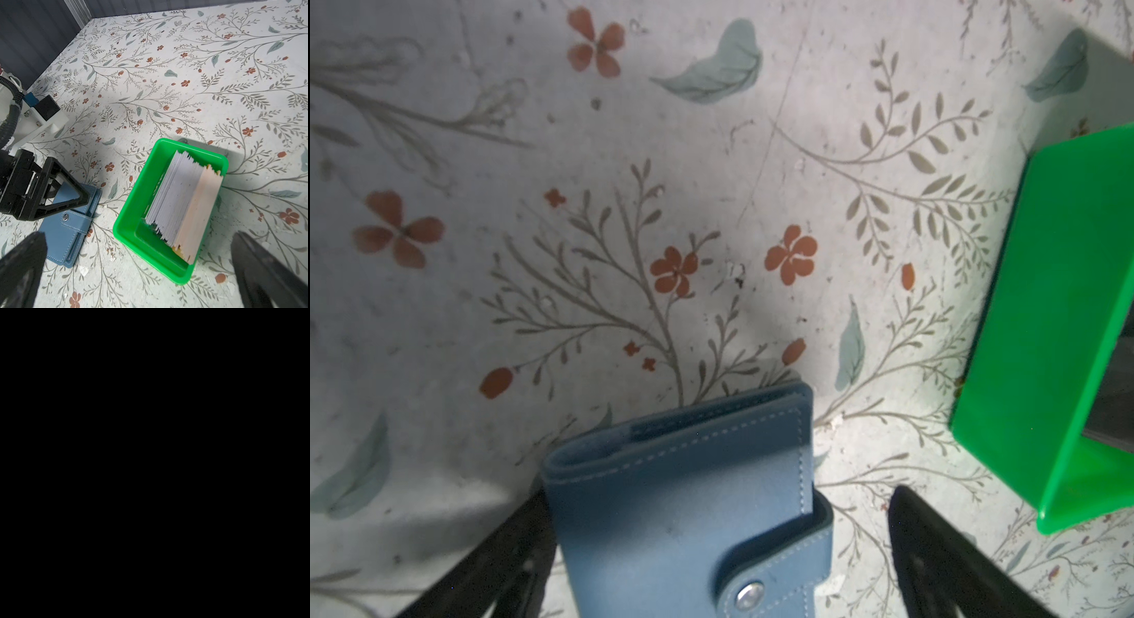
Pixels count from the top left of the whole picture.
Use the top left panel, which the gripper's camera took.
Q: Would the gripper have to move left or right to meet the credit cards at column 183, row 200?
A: right
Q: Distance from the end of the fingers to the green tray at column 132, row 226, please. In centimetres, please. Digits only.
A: 15
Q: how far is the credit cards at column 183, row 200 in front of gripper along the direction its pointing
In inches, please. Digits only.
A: 4
